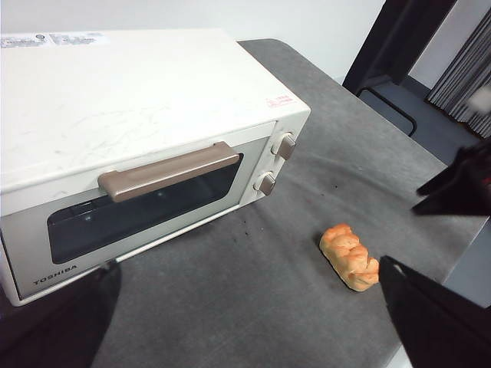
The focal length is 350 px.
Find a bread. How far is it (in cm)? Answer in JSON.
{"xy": [350, 257], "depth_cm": 51.4}
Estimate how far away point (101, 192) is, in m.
0.310
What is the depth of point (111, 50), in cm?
39.6
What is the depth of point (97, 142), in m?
0.295
